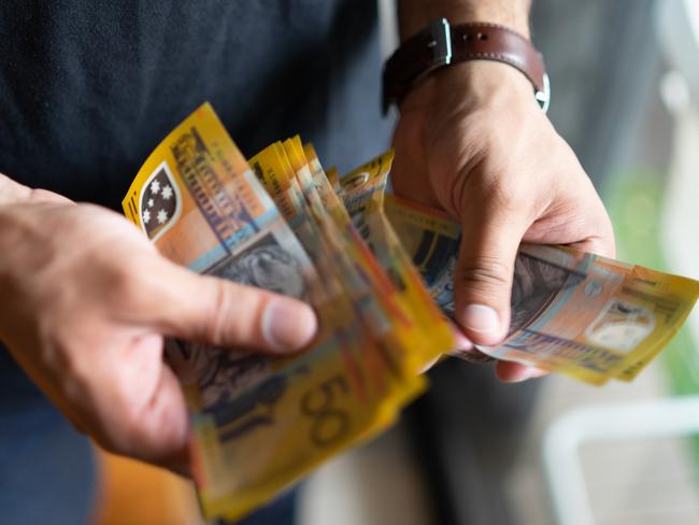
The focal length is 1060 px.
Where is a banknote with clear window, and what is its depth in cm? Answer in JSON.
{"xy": [242, 385], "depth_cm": 38.5}
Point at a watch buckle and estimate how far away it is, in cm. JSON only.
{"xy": [440, 43], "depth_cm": 46.7}
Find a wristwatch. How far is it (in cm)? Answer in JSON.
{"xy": [458, 51], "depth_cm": 46.7}
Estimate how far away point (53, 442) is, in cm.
57.4
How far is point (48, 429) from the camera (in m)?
0.563
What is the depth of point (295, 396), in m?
0.374
